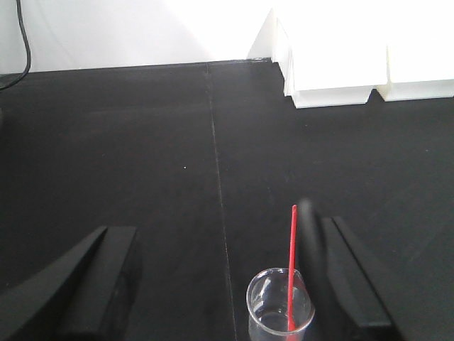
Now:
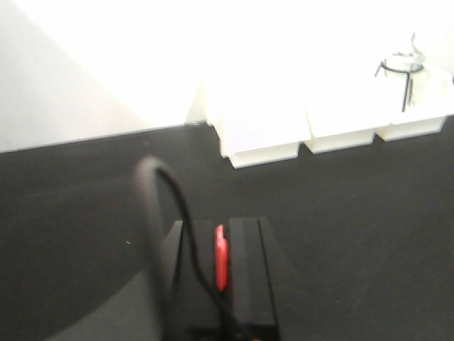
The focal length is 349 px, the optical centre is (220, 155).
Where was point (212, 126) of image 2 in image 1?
[276, 64]
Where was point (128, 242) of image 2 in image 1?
[184, 167]
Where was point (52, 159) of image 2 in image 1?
[116, 82]
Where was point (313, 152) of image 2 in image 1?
[385, 99]
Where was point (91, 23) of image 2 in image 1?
out of view
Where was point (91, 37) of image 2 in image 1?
out of view
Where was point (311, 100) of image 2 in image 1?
[394, 40]
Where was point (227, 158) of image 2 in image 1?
[289, 96]
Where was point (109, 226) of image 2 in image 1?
[167, 151]
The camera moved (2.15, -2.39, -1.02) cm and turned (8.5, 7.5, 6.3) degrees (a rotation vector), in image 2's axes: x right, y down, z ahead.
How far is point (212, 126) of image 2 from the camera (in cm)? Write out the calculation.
Match in image 1: (276, 64)
Lens distortion: small
With the camera's turn undone = (276, 64) rotated by (-8.5, -7.5, -6.3) degrees = (222, 115)
Disparity in y = 115 - 126 = -11 px
Pixels from centre = 115 - 155 = -40 px
Depth = (focal length * move down - pixels from centre * move ahead) / disparity = (349 * (-2.39) - (-40) * (-1.02)) / (-11) = (-834.11 - 40.8) / (-11) = -874.91 / (-11) = 79.5 cm
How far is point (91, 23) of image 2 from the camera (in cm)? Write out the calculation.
Match in image 1: out of view, so can't triangulate
Depth by eye ≈ 66.5 cm
